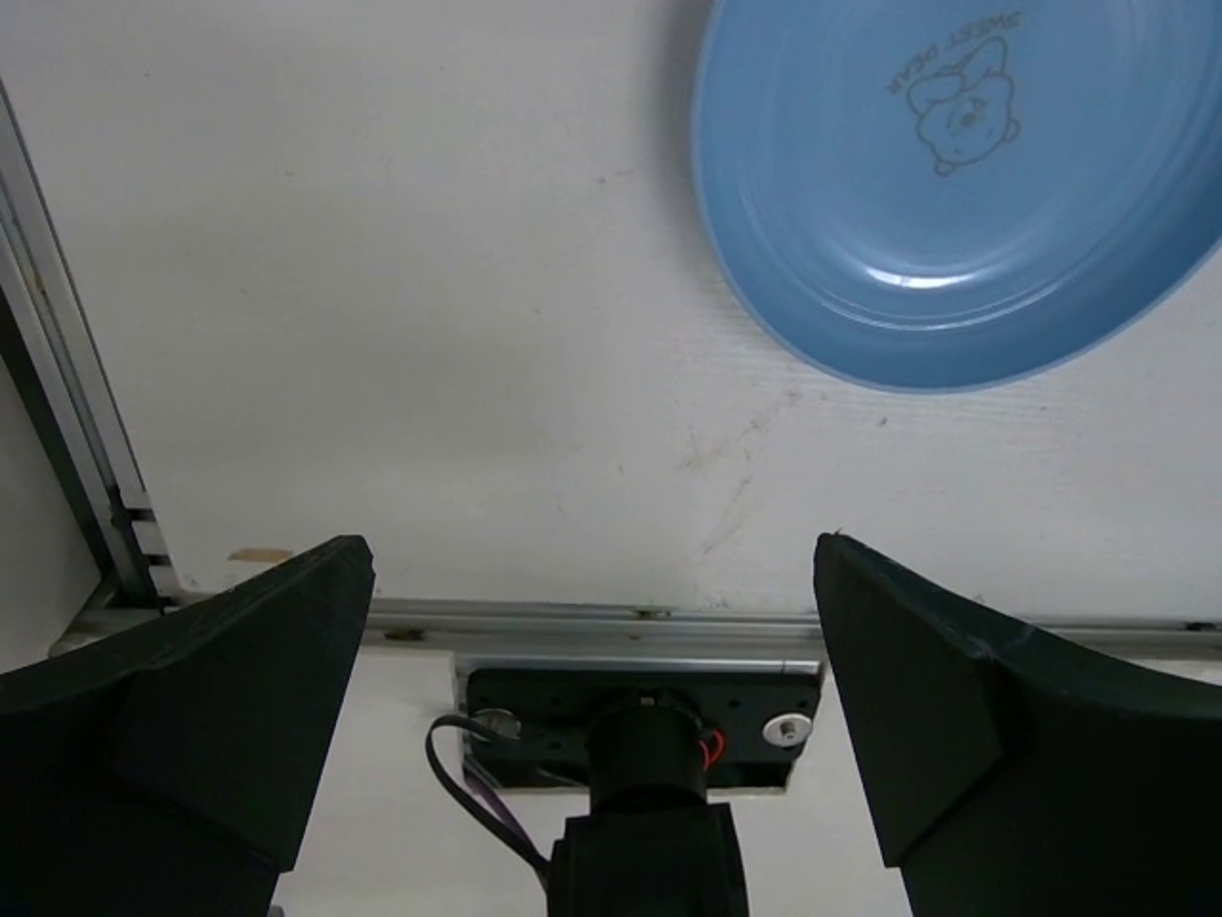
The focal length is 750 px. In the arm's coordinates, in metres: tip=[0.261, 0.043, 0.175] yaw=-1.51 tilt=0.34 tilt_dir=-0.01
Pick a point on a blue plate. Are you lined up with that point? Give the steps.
Blue plate: at (955, 191)
Going straight down, the gripper lands at: (591, 287)
Offset right in the picture ≈ 0.133 m
Offset up in the picture ≈ 0.035 m
Picture right, in the arm's axes = (cos(yaw), sin(yaw)) = (cos(-1.51), sin(-1.51)) = (0.061, -0.998)
Picture up, in the arm's axes = (-sin(yaw), cos(yaw)) = (0.998, 0.061)
Move = offset right × picture right + offset up × picture up = 0.133 × (0.061, -0.998) + 0.035 × (0.998, 0.061) = (0.043, -0.131) m
Target = tip + move = (0.261, 0.043) + (0.043, -0.131) = (0.304, -0.088) m
Length of the move = √(0.043² + (-0.131)²) = 0.138 m
Lined up (within 0.02 m)? 0.138 ≥ 0.02, so no
